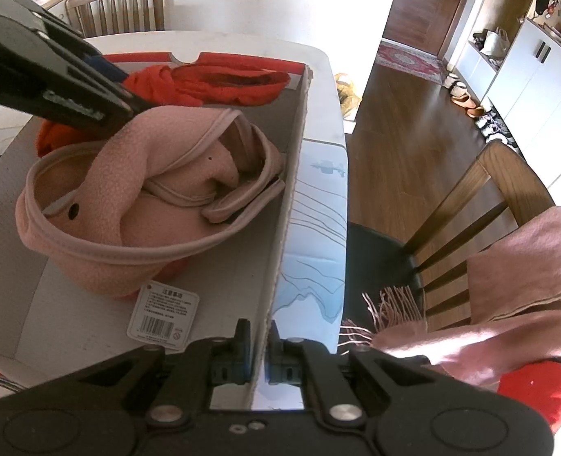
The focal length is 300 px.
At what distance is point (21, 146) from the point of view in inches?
6.20

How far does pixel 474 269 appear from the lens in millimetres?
429

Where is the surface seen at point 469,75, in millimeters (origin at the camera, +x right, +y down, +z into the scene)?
(1692, -1388, 2064)

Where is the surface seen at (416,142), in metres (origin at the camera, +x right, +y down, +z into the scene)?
(0.789, -0.507, 1.593)

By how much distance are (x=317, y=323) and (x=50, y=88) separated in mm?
230

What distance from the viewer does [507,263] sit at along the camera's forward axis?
357 mm

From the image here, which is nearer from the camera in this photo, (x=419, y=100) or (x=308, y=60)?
(x=308, y=60)

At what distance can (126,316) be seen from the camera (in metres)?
0.204

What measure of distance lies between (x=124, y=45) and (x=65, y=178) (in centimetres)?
45.9

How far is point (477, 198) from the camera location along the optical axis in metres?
1.440

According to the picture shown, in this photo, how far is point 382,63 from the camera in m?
2.079

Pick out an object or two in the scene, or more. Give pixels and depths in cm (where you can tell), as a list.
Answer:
- grey cardboard box (296, 147)
- pale pink fleece garment (133, 204)
- white barcode tag (163, 314): 20.9 cm

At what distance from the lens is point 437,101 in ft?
6.367

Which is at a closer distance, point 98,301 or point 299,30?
point 98,301

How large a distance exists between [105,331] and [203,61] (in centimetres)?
23.4

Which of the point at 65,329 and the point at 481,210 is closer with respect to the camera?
the point at 65,329

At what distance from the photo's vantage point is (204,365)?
73mm

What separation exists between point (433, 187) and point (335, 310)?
4.626 feet
